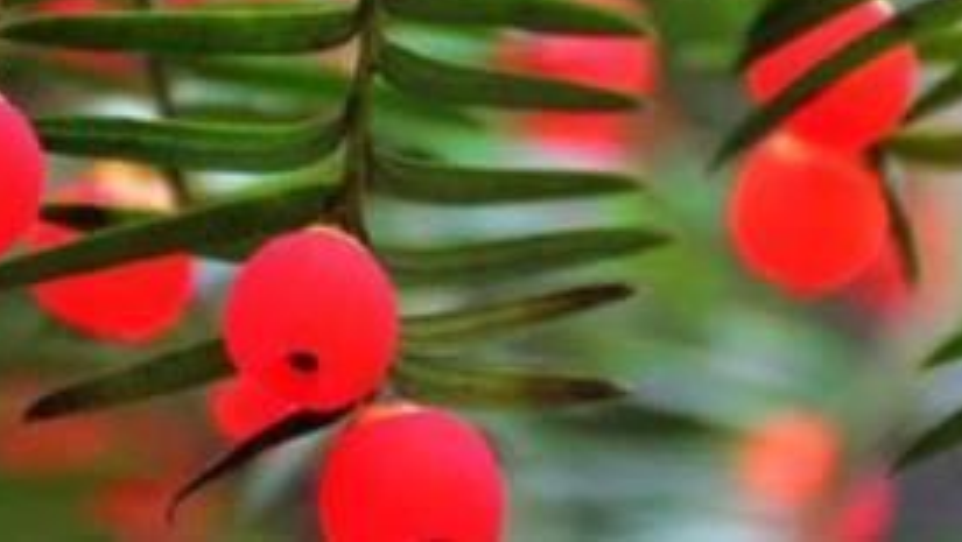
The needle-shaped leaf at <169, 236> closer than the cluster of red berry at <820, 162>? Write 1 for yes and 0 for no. 1
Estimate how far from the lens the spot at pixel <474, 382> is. I'd estimate 0.29 m.
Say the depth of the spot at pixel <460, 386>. That's 0.29 m.
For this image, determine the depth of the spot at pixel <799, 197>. About 0.32 m from the camera.
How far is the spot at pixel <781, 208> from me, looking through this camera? About 0.32 m from the camera.
